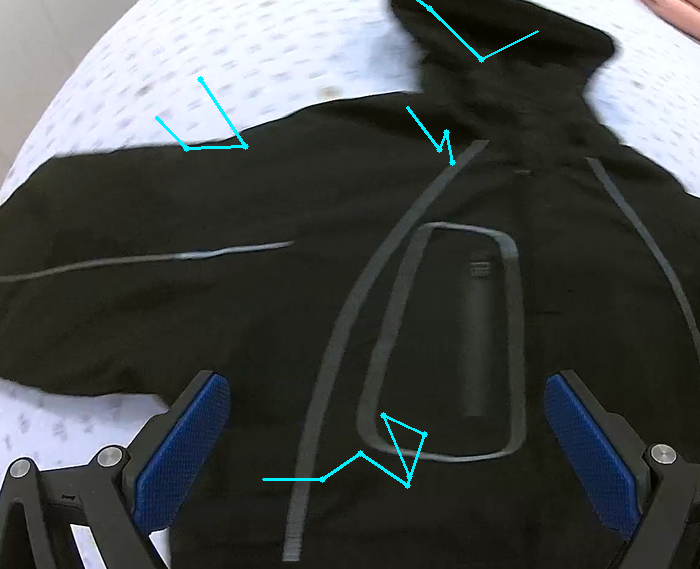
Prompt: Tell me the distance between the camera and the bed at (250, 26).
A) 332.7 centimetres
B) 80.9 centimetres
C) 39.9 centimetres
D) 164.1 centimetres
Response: C)

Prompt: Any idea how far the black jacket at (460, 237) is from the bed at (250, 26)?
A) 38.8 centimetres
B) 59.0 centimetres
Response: A)

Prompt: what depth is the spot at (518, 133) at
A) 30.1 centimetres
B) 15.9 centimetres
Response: A)

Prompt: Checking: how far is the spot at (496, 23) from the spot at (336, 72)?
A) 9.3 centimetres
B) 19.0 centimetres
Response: B)

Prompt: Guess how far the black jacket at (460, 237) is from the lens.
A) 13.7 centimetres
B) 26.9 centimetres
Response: B)

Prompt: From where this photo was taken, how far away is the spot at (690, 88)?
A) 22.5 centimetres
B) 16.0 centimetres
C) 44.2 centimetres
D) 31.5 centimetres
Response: C)

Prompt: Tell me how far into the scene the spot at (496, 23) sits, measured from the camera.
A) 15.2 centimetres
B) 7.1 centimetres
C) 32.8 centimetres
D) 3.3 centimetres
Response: C)

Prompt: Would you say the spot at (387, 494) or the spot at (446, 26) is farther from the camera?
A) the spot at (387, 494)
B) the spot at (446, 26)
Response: B)

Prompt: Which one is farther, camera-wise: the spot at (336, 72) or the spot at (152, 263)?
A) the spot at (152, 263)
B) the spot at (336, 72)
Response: B)

